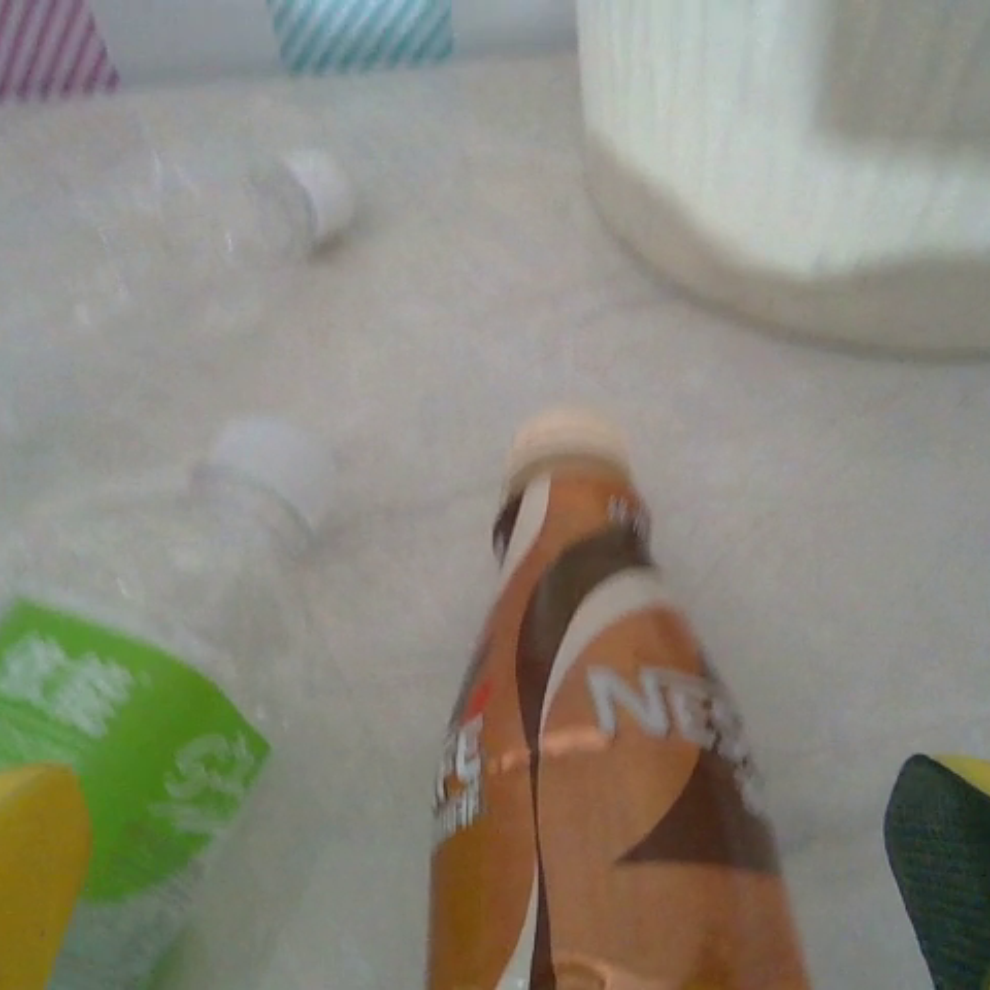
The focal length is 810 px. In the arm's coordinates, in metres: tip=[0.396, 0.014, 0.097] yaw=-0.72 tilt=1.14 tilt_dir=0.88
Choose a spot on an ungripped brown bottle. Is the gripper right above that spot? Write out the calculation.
Ungripped brown bottle: pixel (599, 786)
Going straight down, the gripper lands at: (504, 872)
Offset right in the picture: about 0.016 m
Offset up in the picture: about 0.011 m
Picture right, in the arm's axes = (cos(yaw), sin(yaw)) = (cos(-0.72), sin(-0.72)) = (0.752, -0.659)
Picture up, in the arm's axes = (-sin(yaw), cos(yaw)) = (0.659, 0.752)
Move = offset right * picture right + offset up * picture up = 0.016 * (0.752, -0.659) + 0.011 * (0.659, 0.752) = (0.019, -0.002) m
Target = tip + move = (0.396, 0.014) + (0.019, -0.002) = (0.415, 0.012) m
Length of the move = sqrt(0.019^2 + (-0.002)^2) = 0.019 m
Lined up (within 0.02 m)? 0.019 < 0.02, so yes
